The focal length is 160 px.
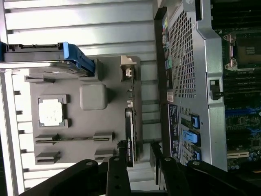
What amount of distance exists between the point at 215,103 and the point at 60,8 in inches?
12.67

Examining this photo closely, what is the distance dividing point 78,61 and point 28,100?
0.679ft

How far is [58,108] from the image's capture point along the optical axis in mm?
296

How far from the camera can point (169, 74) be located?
278 mm

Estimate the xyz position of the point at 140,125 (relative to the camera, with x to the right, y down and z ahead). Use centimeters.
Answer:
(2.0, 5.0, 31.7)

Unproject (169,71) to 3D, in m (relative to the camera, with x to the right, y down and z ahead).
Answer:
(0.068, -0.049, 0.277)

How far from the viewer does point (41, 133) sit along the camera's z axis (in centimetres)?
31.0

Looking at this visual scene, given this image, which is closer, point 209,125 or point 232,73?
point 209,125

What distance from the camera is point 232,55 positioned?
0.294 metres

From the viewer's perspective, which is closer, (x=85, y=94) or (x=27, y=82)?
(x=85, y=94)

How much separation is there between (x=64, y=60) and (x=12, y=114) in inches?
9.29

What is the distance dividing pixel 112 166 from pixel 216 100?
0.387ft

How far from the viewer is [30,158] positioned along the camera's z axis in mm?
322

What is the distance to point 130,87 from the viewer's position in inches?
12.30

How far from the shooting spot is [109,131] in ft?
1.034

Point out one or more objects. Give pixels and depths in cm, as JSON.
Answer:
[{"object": "blue bracket", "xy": [77, 59], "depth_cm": 17.1}]

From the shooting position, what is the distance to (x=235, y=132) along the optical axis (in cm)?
30.6

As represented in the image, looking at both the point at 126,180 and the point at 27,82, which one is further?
the point at 27,82
